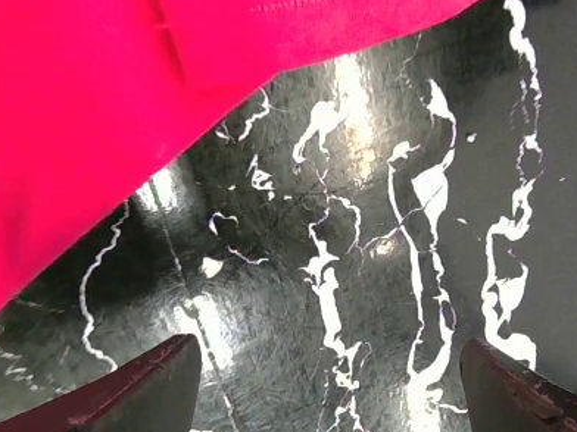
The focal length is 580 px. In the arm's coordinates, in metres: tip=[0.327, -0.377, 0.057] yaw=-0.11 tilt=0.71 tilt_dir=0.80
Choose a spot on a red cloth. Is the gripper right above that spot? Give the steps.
Red cloth: at (46, 60)
Going straight down, the gripper lands at: (270, 305)
Error right in the picture ≈ -0.056 m
Error up in the picture ≈ 0.072 m
Picture right, in the arm's axes = (cos(yaw), sin(yaw)) = (cos(-0.11), sin(-0.11)) = (0.994, -0.110)
Picture up, in the arm's axes = (-sin(yaw), cos(yaw)) = (0.110, 0.994)
Move = error right × picture right + error up × picture up = -0.056 × (0.994, -0.110) + 0.072 × (0.110, 0.994) = (-0.048, 0.078) m
Goal = tip + move = (0.327, -0.377) + (-0.048, 0.078) = (0.279, -0.299) m
Length of the move = √((-0.048)² + 0.078²) = 0.092 m
Lined up (within 0.02 m)? 0.092 ≥ 0.02, so no
